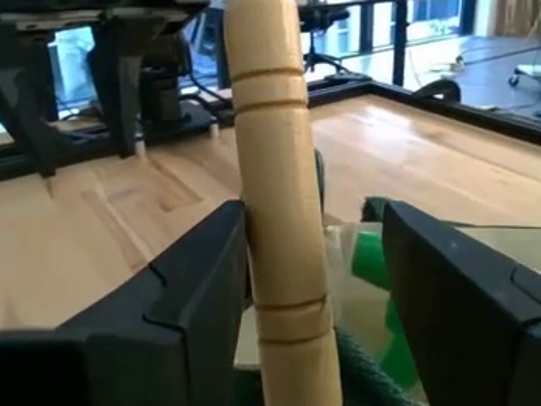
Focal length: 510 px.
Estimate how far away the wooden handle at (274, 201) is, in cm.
10.9
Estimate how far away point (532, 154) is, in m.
0.61
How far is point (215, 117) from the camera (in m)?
0.72
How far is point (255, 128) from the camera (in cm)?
10.5
